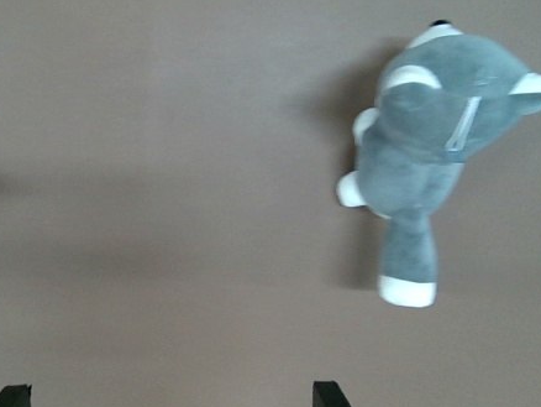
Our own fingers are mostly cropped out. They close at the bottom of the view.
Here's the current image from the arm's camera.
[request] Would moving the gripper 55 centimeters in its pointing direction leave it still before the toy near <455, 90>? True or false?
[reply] false
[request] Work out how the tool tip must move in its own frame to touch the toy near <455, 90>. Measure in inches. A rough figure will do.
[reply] Go 9 inches to the right, 5 inches up and 9 inches forward.
